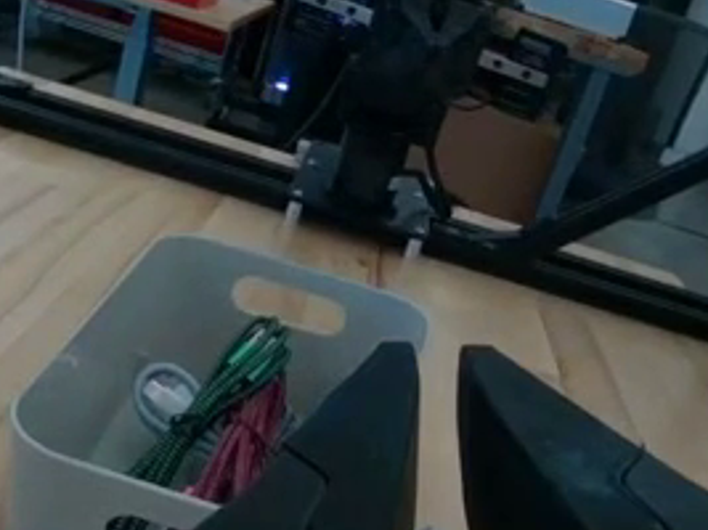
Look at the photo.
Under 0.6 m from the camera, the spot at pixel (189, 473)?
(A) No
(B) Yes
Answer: B
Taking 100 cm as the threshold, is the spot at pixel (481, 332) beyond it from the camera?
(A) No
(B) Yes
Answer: A
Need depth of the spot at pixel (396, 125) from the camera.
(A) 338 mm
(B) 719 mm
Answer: B
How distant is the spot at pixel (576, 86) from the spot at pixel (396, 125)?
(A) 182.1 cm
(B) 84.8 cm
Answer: A
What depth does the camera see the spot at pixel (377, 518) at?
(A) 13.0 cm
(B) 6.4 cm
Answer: B
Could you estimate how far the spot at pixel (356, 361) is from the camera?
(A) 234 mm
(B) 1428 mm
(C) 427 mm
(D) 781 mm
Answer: C
